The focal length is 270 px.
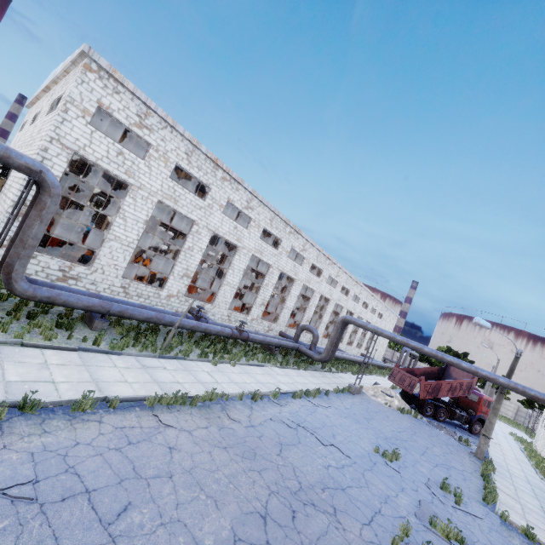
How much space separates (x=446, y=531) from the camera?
7.80m

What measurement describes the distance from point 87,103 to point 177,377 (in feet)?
43.6

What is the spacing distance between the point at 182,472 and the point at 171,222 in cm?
3325

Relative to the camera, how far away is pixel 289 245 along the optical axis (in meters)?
26.6

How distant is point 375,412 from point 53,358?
17986 millimetres

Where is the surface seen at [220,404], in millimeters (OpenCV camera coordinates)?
(-1902, 4810, 9898)

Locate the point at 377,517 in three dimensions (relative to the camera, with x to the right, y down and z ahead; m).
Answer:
(2.87, 6.68, 7.43)

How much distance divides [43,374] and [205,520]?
570 cm

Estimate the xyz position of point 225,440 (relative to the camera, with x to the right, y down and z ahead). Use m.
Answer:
(-1.37, 4.87, 7.90)

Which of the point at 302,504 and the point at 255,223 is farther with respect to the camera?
the point at 255,223

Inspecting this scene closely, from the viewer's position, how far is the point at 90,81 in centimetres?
1277

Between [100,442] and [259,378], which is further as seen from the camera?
[259,378]

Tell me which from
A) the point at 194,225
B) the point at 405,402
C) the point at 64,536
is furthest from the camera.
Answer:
the point at 405,402

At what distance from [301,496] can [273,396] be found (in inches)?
226

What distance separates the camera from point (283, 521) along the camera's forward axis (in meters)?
5.92

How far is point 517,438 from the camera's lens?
3238 cm

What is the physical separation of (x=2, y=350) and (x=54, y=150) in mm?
9491

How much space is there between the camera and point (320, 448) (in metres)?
9.91

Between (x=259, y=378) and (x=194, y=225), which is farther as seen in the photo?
(x=194, y=225)

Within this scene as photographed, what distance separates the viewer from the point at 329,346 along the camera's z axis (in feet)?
73.9

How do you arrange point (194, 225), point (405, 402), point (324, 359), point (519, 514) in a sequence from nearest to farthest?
point (519, 514) → point (194, 225) → point (324, 359) → point (405, 402)

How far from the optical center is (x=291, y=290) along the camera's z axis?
2881cm

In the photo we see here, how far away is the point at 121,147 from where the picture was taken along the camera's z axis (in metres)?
14.3
